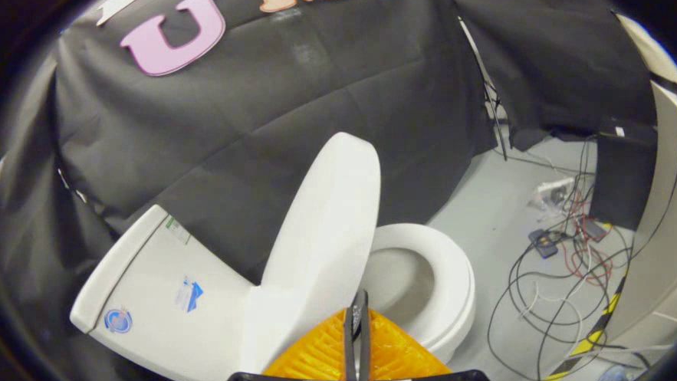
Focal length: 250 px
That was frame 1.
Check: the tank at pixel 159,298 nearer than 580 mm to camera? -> Yes
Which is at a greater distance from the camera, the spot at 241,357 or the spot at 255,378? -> The spot at 241,357
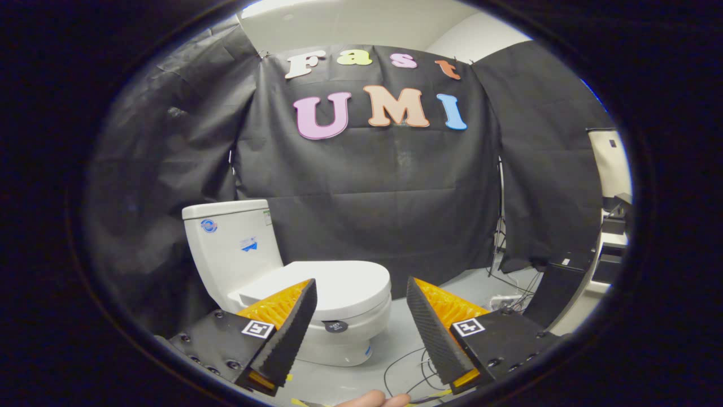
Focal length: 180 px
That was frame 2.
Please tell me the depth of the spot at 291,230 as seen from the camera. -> ~864 mm
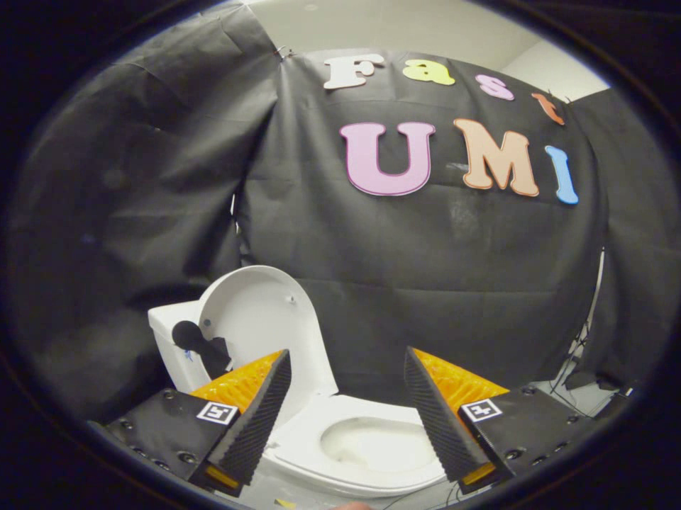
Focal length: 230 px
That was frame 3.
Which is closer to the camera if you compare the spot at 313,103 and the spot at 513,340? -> The spot at 513,340
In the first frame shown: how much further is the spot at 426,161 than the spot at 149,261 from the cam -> ~560 mm
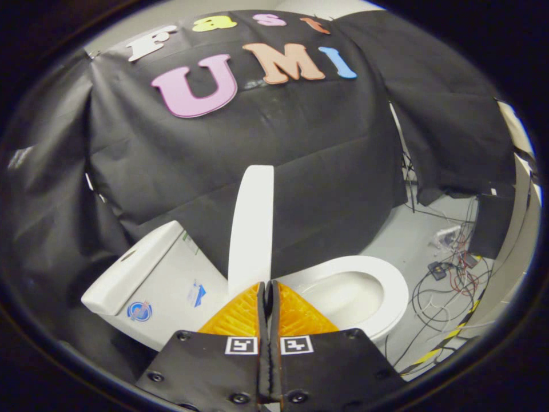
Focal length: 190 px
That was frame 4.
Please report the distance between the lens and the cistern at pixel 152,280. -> ~257 mm
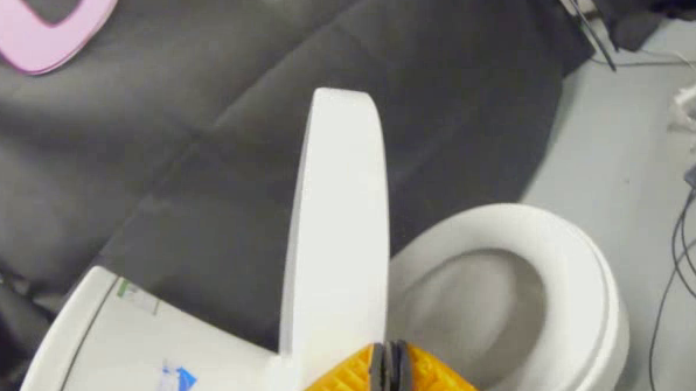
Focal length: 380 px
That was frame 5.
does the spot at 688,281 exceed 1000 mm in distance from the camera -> No
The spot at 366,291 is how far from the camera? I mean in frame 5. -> ~149 mm
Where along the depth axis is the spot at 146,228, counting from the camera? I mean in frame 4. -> ~566 mm
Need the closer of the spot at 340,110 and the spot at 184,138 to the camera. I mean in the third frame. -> The spot at 184,138
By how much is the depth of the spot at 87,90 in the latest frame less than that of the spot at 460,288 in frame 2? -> 373 mm
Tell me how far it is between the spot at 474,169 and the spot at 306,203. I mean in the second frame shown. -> ~929 mm
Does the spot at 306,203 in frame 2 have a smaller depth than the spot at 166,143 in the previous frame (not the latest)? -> No
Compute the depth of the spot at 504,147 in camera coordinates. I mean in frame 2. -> ~908 mm
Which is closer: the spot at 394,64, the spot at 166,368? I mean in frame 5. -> The spot at 166,368
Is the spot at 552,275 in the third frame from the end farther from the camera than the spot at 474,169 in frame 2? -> No
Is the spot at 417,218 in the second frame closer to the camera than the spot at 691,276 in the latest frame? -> No
